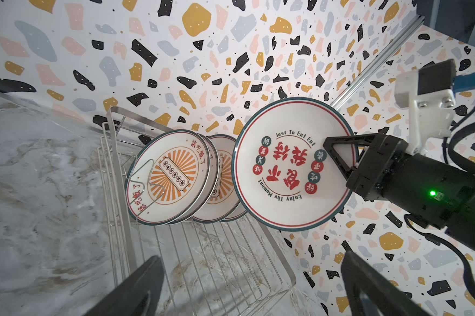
Are you pointing at the red-lettered plate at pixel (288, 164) closely enough that the miss is under 4 cm? -> No.
How far does the hand need to go straight ahead to be even with the red-lettered plate? [cm] -> Approx. 20.1 cm.
